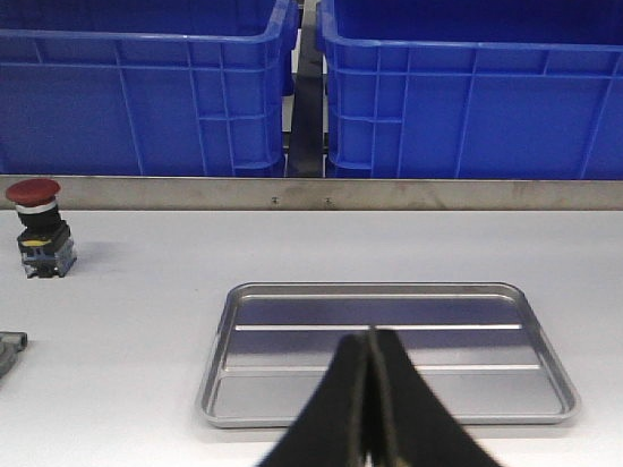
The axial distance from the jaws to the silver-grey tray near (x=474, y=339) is 25 cm.
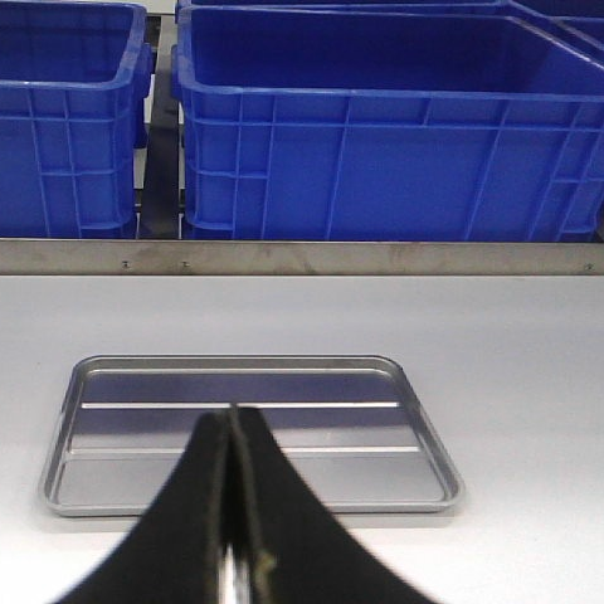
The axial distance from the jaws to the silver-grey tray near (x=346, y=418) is 25 cm.
